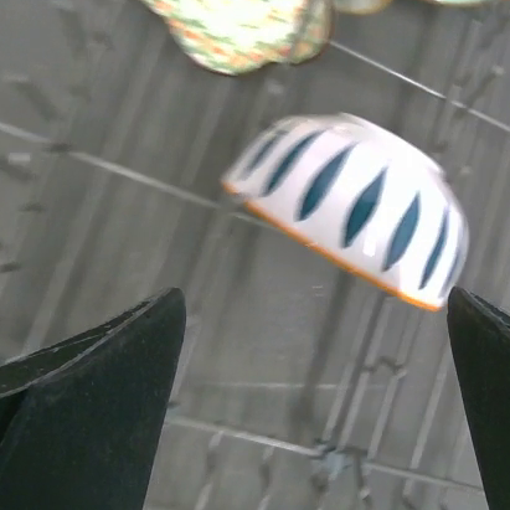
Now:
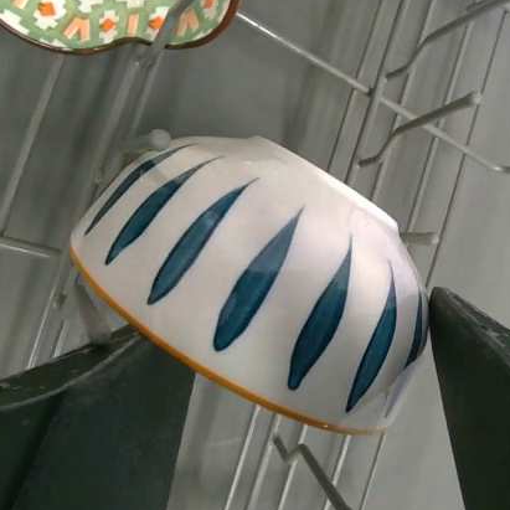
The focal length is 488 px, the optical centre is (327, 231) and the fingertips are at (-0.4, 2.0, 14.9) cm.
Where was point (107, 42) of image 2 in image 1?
[257, 68]
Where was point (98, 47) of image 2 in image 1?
[251, 71]
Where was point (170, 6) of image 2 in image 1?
[291, 39]
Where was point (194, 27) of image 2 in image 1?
[307, 51]
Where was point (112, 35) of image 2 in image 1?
[259, 63]
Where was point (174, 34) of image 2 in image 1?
[295, 56]
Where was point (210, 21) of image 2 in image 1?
[317, 45]
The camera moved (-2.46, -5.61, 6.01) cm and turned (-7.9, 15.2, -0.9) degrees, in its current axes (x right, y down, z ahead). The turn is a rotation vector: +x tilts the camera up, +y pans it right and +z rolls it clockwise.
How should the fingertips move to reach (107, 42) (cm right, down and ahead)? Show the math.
In image 1: (257, 68)
Lens distortion: small
Without the rotation = (257, 68) rotated by (7.9, -15.2, 0.9) degrees = (110, -31)
Shift in y = -31 − 42 = -73 px
Pixels from centre = -31 − 231 = -262 px
Depth = (focal length × move down − pixels from centre × move ahead) ÷ shift = (488 × (-5.61) − (-262) × 6.01) ÷ (-73) = (-2737.68 − (-1574.62)) ÷ (-73) = -1163.06 ÷ (-73) = 15.9 cm
Right of the camera = (x − centre x) × depth ÷ focal length = (107 − 327) × 15.9 ÷ 488 = -7.2 cm
Down from the camera = (y − centre y) × depth ÷ focal length = (42 − 231) × 15.9 ÷ 488 = -6.2 cm
From the fingertips = (right, down, depth) − fingertips = (-7.2, -6.2, 15.9) − (-0.4, 2.0, 14.9) = (-6.8, -8.2, 1.0) cm
Between the fingers? no
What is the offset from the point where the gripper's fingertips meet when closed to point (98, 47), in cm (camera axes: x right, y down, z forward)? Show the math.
In image 1: (251, 71)
Lens distortion: small
Without the rotation = (251, 71) rotated by (7.9, -15.2, 0.9) degrees = (103, -28)
Shift in y = -28 − 47 = -75 px
Pixels from centre = -28 − 231 = -259 px
Depth = (focal length × move down − pixels from centre × move ahead) ÷ shift = (488 × (-5.61) − (-259) × 6.01) ÷ (-75) = (-2737.68 − (-1556.59)) ÷ (-75) = -1181.09 ÷ (-75) = 15.7 cm
Right of the camera = (x − centre x) × depth ÷ focal length = (98 − 327) × 15.7 ÷ 488 = -7.4 cm
Down from the camera = (y − centre y) × depth ÷ focal length = (47 − 231) × 15.7 ÷ 488 = -5.9 cm
From the fingertips = (right, down, depth) − fingertips = (-7.4, -5.9, 15.7) − (-0.4, 2.0, 14.9) = (-7.0, -7.9, 0.8) cm
Between the fingers? no
